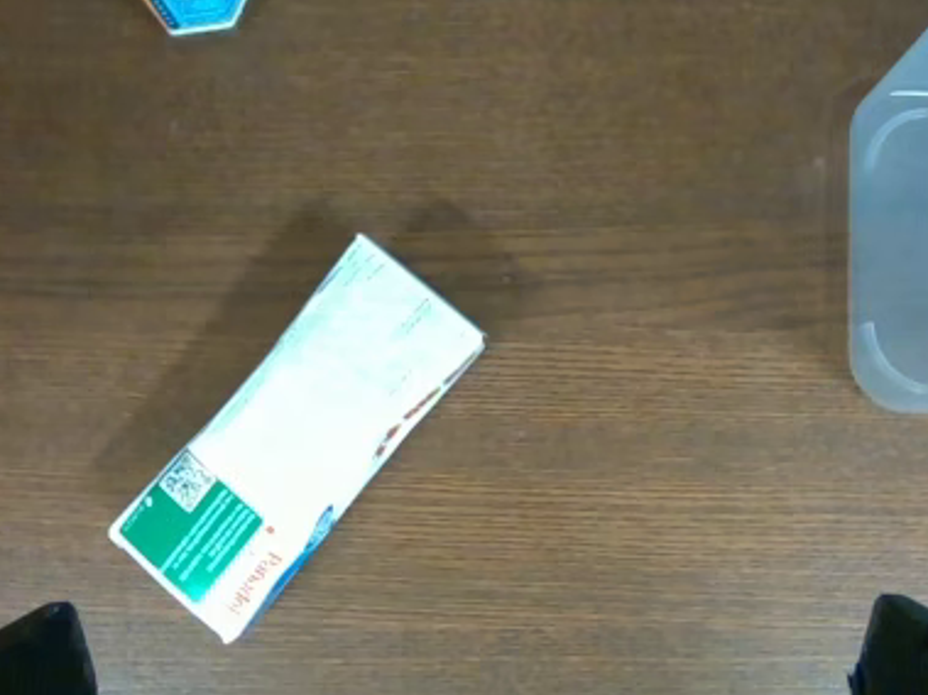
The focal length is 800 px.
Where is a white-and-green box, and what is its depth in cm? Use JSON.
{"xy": [221, 529], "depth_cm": 23.1}
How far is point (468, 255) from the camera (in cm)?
27.6
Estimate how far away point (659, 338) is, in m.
0.271
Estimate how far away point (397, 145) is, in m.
0.282
